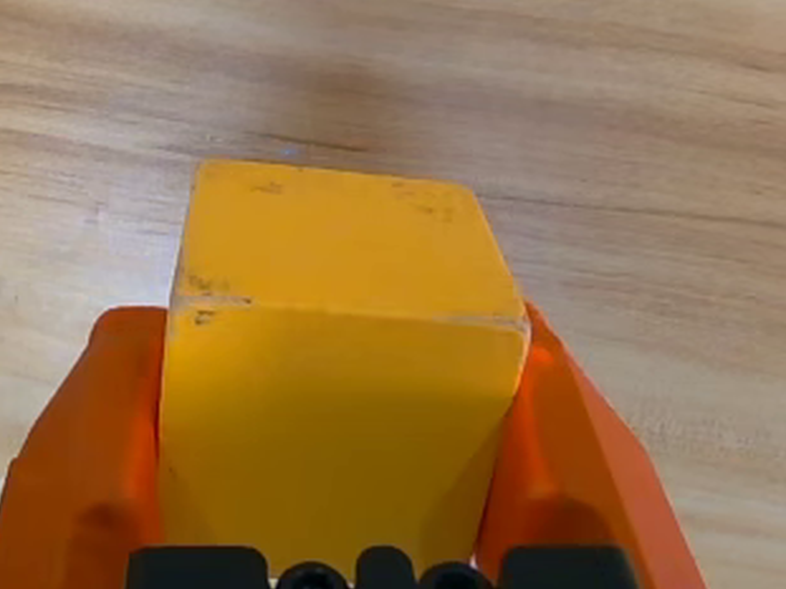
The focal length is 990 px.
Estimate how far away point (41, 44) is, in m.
0.238
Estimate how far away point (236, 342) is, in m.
0.118
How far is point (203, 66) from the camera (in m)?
0.238
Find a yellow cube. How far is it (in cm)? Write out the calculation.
Position in the image: (347, 345)
Edge pixels: (164, 356), (514, 392)
Apparent size = sqrt((514 - 164)^2 + (392 - 356)^2) = 352 px
Actual size ≈ 4.3 cm
Distance from the camera = focal length * actual size / apparent size = 990 * 4.3 / 352 = 12.1 cm
